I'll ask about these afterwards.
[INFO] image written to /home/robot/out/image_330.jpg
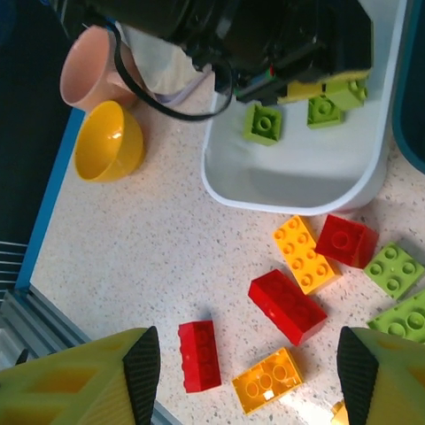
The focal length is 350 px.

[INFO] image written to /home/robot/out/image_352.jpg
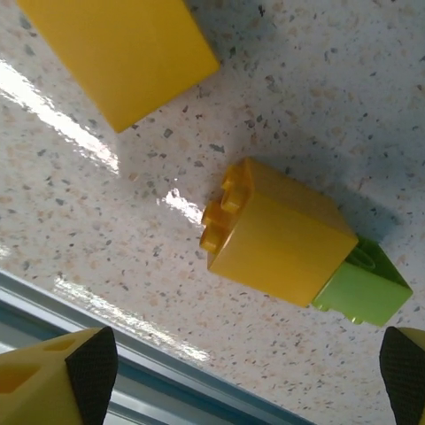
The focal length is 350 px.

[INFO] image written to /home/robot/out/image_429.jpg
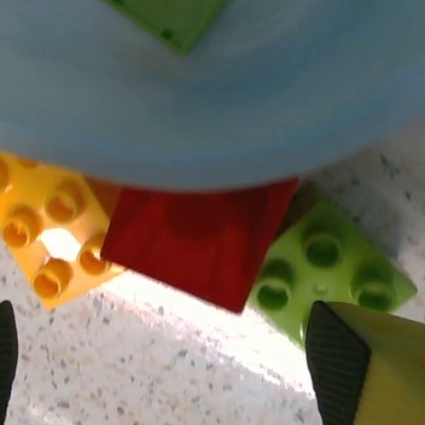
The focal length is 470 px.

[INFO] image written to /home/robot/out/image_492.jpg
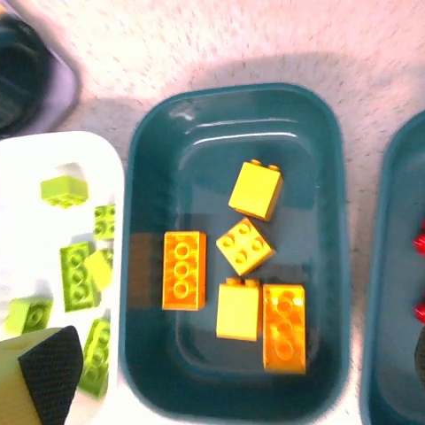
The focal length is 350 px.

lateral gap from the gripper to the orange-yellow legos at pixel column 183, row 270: left 54 millimeters
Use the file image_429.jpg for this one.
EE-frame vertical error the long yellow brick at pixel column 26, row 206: up 2 millimeters
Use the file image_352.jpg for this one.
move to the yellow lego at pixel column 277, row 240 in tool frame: right 9 millimeters, up 18 millimeters, forward 25 millimeters
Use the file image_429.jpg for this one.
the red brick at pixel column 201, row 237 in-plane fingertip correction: right 8 millimeters, up 14 millimeters
